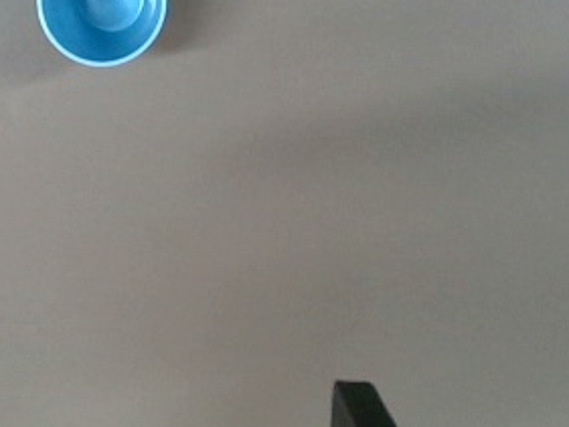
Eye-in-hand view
From the viewpoint of this photo, the blue cup at (102, 1) is 53.8 cm away.
Taking depth into account, the blue cup at (102, 1) and point (545, 227) are 38.1 cm apart.
From where the picture was taken, point (274, 274) is about 62.5 cm away.
Point (559, 423) has a depth from the camera of 70.5 cm.
The z-distance from the camera to point (497, 59) is 60.4 cm.
